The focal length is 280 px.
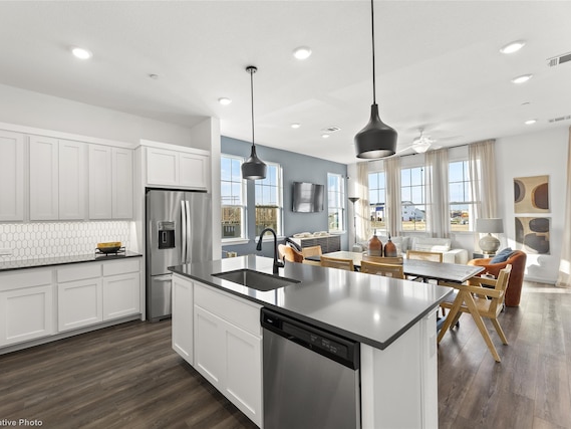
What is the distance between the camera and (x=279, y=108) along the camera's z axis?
13.2 ft

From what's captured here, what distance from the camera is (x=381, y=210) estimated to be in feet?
26.8

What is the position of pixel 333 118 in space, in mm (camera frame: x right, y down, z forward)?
(779, -1580, 4665)

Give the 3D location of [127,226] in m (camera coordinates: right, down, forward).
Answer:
(-2.29, 0.17, 3.99)

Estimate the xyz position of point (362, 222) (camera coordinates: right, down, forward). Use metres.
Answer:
(2.26, 0.23, 8.44)

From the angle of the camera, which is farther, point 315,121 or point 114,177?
point 315,121

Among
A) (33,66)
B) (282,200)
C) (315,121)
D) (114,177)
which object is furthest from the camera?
(282,200)

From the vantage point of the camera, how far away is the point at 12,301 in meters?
2.65

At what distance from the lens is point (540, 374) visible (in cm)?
247

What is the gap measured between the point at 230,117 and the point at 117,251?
8.33 feet

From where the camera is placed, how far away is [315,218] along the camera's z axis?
7.80m

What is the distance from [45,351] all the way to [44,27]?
9.87 ft

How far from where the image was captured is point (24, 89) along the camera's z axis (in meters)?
3.22

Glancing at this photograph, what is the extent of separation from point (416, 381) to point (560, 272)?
5891 mm

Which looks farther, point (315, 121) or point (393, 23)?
point (315, 121)

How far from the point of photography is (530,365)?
261cm

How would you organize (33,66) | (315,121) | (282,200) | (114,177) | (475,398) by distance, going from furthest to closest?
(282,200) → (315,121) → (114,177) → (33,66) → (475,398)

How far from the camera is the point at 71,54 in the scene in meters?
2.54

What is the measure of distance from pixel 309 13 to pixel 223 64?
1060 millimetres

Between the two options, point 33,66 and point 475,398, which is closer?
point 475,398

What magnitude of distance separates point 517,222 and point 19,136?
326 inches

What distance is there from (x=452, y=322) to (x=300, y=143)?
177 inches

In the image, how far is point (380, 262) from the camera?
3.26 m
